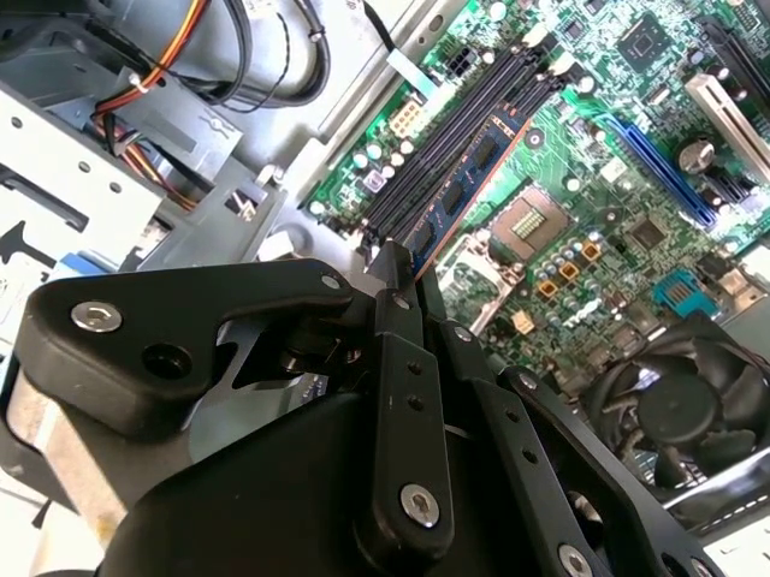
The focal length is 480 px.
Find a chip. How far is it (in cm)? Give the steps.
Location: (645, 42)
Endpoints: (630, 30), (659, 58)
Apparent size = √((659 − 630)² + (58 − 30)²) = 40 px
Actual size ≈ 2.3 cm
Depth = focal length × actual size / apparent size = 480 × 2.3 / 40 = 27.6 cm
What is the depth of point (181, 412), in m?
0.068
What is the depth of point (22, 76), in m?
0.204
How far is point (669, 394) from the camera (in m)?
0.267
